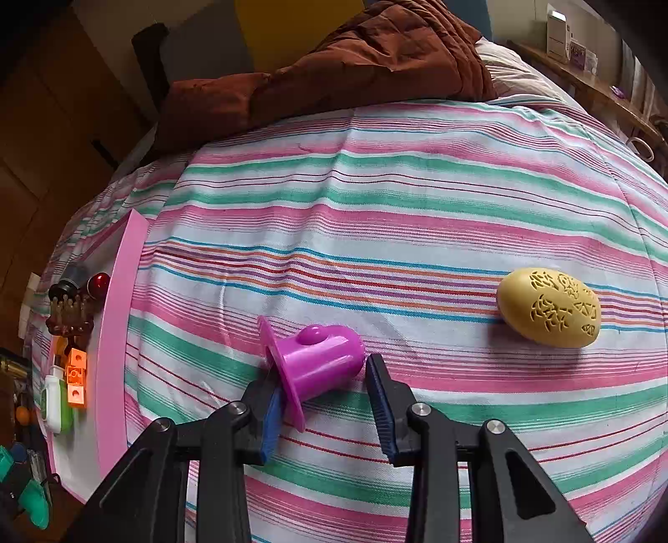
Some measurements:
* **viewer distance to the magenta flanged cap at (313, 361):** 0.099 m
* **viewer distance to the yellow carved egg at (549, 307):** 0.092 m
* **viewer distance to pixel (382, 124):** 0.218 m
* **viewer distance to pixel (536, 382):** 0.099 m
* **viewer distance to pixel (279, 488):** 0.106 m
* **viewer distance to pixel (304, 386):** 0.097 m
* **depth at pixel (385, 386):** 0.095 m
